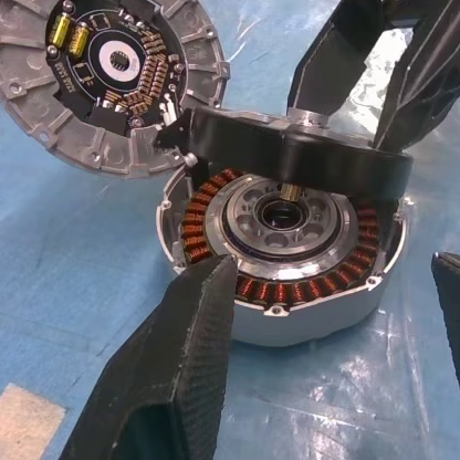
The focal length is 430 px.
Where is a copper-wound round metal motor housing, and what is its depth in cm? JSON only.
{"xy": [315, 254], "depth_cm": 14.8}
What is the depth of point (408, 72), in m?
0.136
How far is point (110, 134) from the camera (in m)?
0.160
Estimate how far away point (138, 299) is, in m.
0.168
